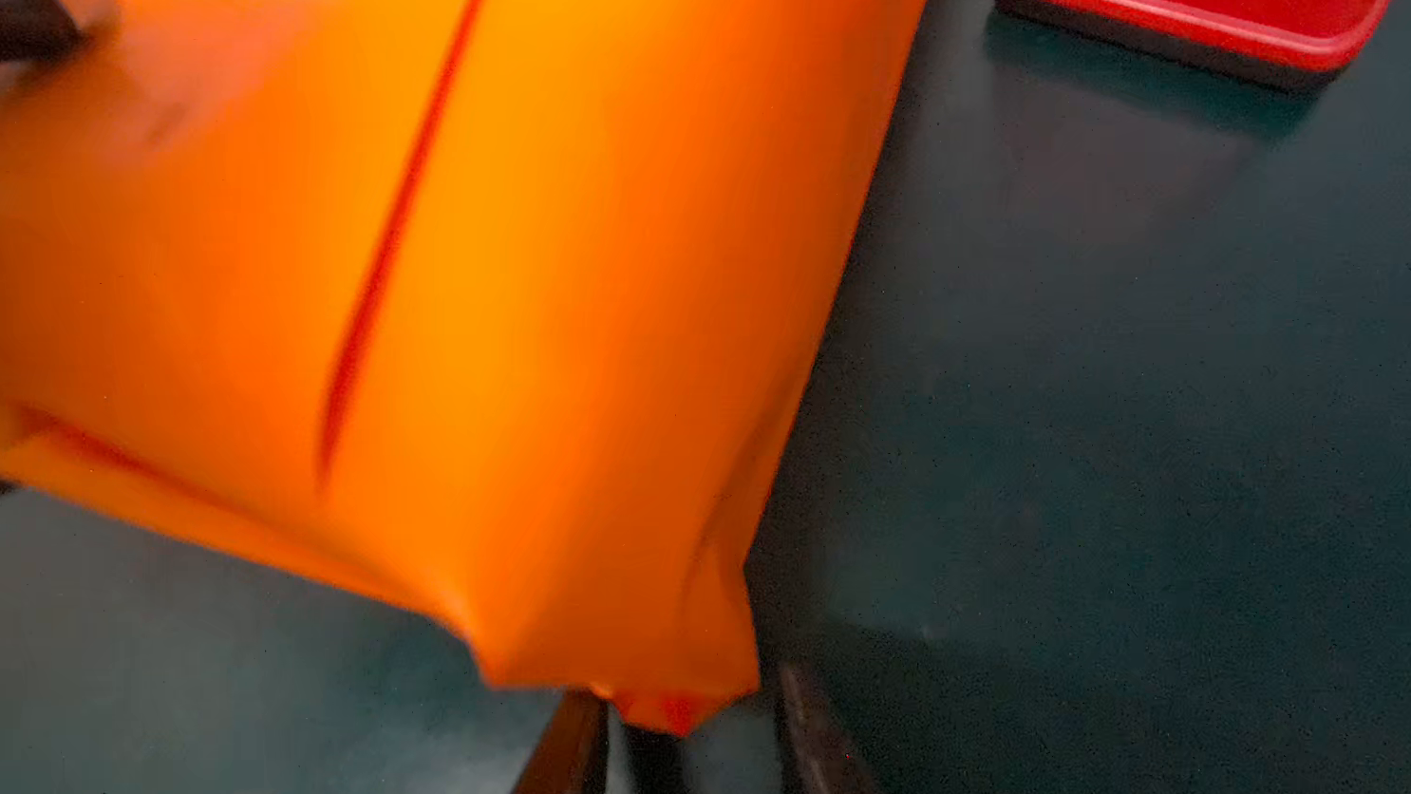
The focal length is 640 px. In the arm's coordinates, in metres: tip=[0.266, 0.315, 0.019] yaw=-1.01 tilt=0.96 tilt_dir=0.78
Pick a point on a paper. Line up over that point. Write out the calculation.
Paper: at (439, 182)
Going straight down, the gripper lands at: (689, 699)
Offset right in the image ~ -0.002 m
Offset up in the image ~ 0.040 m
Image right, in the arm's axes = (cos(yaw), sin(yaw)) = (cos(-1.01), sin(-1.01)) = (0.532, -0.847)
Image up, in the arm's axes = (-sin(yaw), cos(yaw)) = (0.847, 0.532)
Move = offset right * image right + offset up * image up = -0.002 * (0.532, -0.847) + 0.040 * (0.847, 0.532) = (0.033, 0.023) m
Goal = tip + move = (0.266, 0.315) + (0.033, 0.023) = (0.299, 0.338) m
Length of the move = sqrt(0.033**2 + 0.023**2) = 0.040 m
Already lined up (within 0.02 m)? 0.040 >= 0.02, so no
